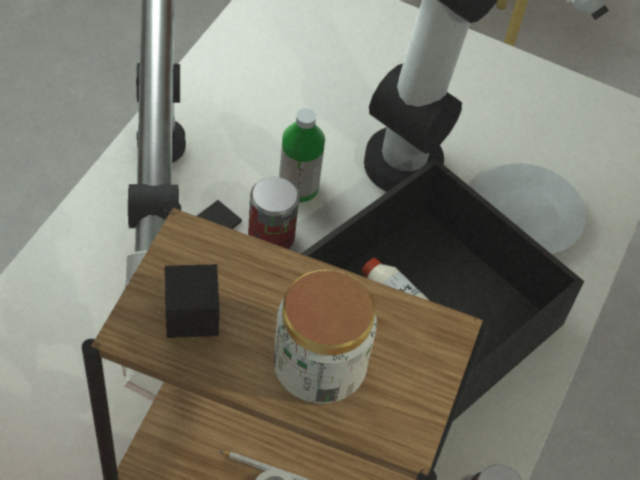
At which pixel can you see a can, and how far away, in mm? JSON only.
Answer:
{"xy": [274, 211], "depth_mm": 1696}

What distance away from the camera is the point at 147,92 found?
1.594 meters

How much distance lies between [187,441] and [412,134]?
2.253 feet

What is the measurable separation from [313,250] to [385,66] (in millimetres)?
529

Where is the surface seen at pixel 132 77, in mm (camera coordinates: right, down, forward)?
(-487, -422, 2974)

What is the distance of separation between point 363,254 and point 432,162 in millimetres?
179

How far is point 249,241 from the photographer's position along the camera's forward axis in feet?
3.564

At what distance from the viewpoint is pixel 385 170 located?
1.858 metres

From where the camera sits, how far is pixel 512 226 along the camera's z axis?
1.704 m

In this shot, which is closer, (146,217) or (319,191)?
(146,217)

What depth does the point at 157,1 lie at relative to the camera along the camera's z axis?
1661 mm

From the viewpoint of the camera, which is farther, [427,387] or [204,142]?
[204,142]

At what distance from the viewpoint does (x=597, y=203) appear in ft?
6.234

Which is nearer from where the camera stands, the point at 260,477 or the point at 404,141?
the point at 260,477

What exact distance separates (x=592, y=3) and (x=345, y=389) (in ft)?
4.291

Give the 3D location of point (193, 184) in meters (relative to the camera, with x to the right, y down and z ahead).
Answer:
(-0.205, -0.090, 1.852)

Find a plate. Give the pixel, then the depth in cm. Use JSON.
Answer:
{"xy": [536, 203], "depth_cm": 188.4}

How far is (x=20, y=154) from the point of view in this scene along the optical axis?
279.4cm

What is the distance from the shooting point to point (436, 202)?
1.817 meters
